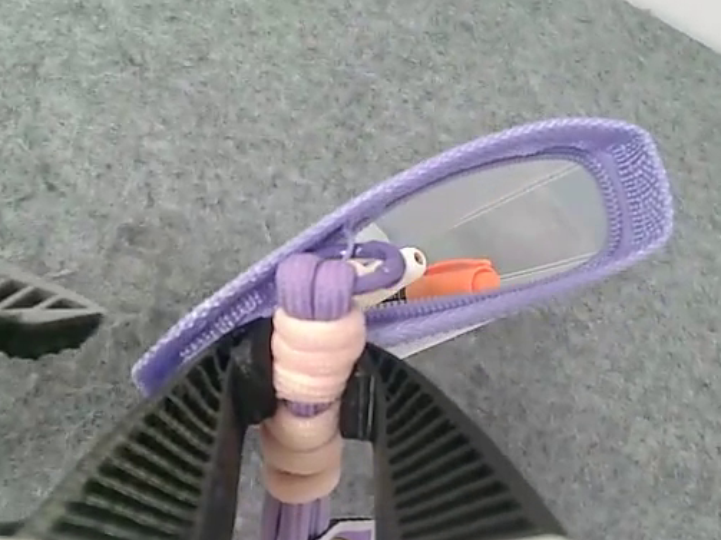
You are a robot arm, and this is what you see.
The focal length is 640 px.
From the viewpoint of this photo, the point at (x=290, y=493) is 0.128m away.
A straight line from the point at (x=263, y=111) to the point at (x=85, y=133) would be 0.088m long.
The z-distance from the camera to the point at (x=469, y=344) is 0.337m.
When the point at (x=574, y=33) and the point at (x=635, y=454) are compared by distance to the camera, the closer is the point at (x=635, y=454).
Relative to the camera, the point at (x=284, y=364) sits at a depth of 0.117m.
The depth of the point at (x=263, y=111) is 0.339m.
The point at (x=85, y=133) appears at a camera distance of 0.310m.
